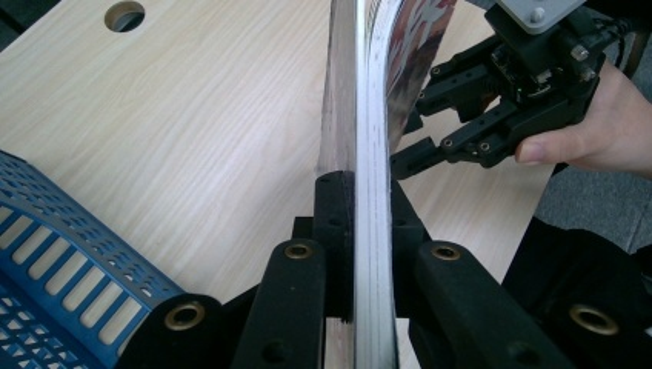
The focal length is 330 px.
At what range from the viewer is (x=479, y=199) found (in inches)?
13.13

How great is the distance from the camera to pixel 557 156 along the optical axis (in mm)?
202

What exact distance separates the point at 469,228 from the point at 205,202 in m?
0.26

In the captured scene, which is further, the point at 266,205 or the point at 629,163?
the point at 266,205

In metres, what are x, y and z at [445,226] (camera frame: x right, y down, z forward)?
(0.116, 0.041, 0.325)

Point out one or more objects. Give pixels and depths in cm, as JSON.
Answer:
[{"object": "page block", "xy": [372, 191], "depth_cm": 7.4}]

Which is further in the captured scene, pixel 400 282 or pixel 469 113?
pixel 469 113

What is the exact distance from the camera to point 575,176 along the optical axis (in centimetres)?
102.7

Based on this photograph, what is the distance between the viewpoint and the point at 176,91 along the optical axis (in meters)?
0.37

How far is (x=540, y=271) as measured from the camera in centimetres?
36.5

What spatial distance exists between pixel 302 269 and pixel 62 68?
0.46 m

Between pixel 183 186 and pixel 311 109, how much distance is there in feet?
0.51

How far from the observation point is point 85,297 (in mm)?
303

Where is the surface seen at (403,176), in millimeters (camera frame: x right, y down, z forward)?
(54, -6, 234)

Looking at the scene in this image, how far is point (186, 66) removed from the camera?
15.07 inches

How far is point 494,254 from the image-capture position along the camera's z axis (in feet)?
1.04

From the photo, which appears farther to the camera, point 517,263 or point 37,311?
point 517,263

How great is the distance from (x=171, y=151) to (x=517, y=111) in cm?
31.6
